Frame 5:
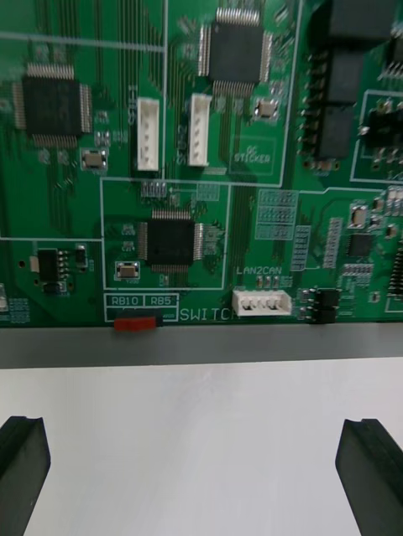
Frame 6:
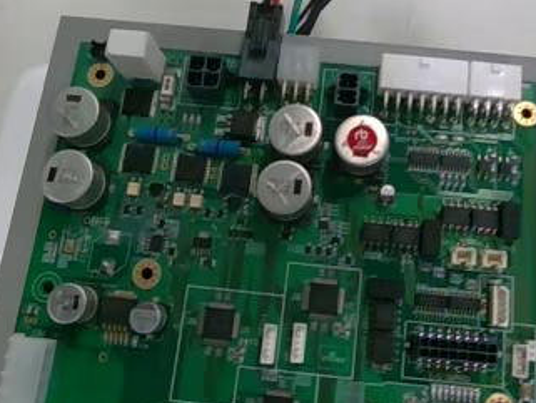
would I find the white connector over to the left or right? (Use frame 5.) right
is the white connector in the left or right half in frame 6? left
